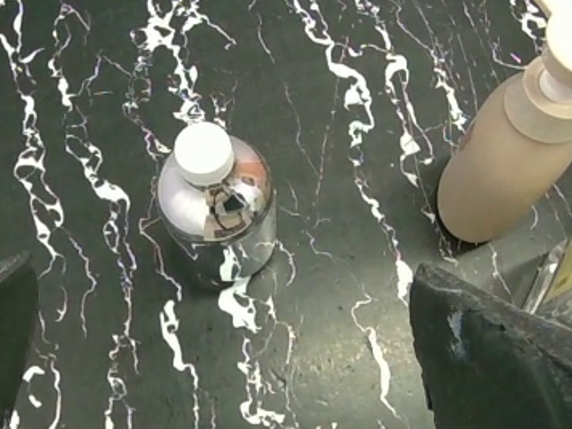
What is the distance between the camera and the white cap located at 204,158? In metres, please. 0.335 metres
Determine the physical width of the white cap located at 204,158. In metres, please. 0.030 metres
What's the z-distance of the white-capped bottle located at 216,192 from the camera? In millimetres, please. 360 millimetres
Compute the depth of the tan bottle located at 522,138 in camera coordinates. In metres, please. 0.353 metres
